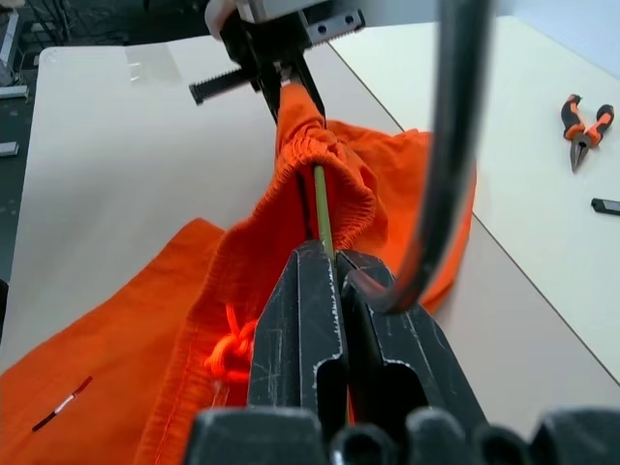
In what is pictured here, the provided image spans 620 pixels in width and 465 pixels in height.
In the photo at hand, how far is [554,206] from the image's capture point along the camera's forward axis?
1.210 ft

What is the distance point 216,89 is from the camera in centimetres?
25.1

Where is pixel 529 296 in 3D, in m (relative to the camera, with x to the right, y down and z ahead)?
(0.177, 0.054, 0.301)

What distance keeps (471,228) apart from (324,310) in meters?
0.317

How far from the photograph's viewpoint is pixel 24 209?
325 mm

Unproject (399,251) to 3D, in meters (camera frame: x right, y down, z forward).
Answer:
(0.067, 0.016, 0.272)

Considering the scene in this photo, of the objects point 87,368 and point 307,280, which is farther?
point 87,368

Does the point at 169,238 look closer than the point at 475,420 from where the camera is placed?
No

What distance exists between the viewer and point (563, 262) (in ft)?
1.066

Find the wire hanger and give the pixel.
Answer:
[321, 205]

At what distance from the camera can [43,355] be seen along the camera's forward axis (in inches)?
9.33

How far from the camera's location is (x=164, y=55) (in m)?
0.527

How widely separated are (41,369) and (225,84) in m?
0.212

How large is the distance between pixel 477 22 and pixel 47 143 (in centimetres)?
45.1

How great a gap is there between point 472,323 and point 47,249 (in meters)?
0.331

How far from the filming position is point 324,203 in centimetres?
11.1

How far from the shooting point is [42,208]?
327 millimetres

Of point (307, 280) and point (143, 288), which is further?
point (143, 288)
